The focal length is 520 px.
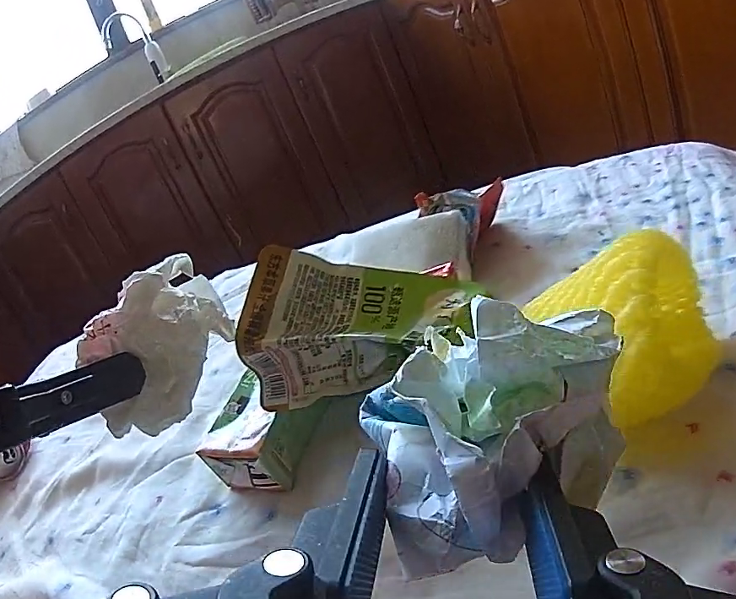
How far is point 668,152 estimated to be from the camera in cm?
38.4

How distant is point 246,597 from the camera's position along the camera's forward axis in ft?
0.22

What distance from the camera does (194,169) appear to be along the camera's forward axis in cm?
145.6

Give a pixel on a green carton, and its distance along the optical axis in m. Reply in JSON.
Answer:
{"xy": [268, 451], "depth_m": 0.246}

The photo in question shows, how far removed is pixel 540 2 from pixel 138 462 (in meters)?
1.03

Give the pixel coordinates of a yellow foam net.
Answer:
[657,324]

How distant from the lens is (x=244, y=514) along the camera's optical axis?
10.00 inches

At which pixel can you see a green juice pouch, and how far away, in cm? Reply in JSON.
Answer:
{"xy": [336, 333], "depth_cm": 24.6}

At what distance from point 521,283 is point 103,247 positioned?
4.779ft

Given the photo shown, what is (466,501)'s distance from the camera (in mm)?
94

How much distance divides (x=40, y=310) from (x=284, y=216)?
0.85m

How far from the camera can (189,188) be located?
57.95 inches

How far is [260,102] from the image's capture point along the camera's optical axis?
144.6 centimetres

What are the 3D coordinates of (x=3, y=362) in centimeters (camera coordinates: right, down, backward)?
(-123.8, 18.4, -142.7)

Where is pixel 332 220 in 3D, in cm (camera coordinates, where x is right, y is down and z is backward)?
(-11.6, -24.7, -163.4)

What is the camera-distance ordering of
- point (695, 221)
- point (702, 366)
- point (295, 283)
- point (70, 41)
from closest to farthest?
1. point (702, 366)
2. point (295, 283)
3. point (695, 221)
4. point (70, 41)

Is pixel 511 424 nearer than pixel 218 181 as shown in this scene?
Yes

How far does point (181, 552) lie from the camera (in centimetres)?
24.8

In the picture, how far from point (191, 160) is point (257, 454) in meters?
1.38

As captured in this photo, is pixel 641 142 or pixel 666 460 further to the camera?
pixel 641 142
